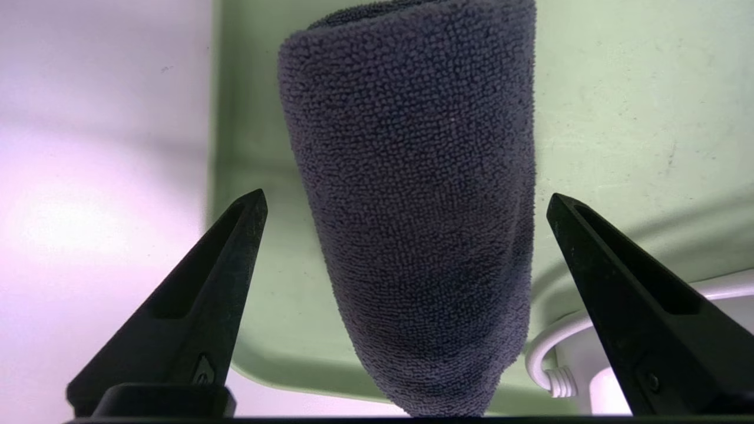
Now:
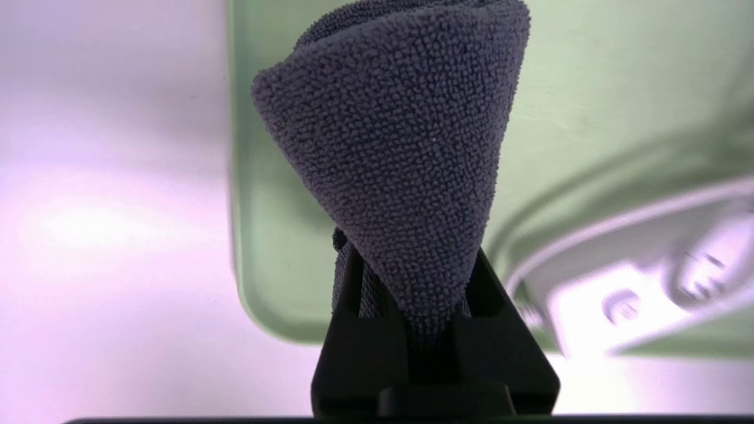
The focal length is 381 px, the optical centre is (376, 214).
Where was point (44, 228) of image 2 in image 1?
out of view
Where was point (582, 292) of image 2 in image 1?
hidden
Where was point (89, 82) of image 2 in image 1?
[20, 29]
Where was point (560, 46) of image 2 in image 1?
[656, 60]
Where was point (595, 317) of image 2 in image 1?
hidden
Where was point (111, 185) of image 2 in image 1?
[49, 169]
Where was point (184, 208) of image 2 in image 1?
[144, 209]
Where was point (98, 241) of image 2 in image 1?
[30, 237]
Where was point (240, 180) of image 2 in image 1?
[219, 182]
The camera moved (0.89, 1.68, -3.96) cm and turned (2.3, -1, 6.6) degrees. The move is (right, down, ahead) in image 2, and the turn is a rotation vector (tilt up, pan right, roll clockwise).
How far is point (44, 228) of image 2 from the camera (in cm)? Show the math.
Same point in image 1: out of view, so can't triangulate
Depth ≈ 18.4 cm
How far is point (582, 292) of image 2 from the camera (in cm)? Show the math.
Same point in image 1: hidden, so can't triangulate
Depth ≈ 17.4 cm
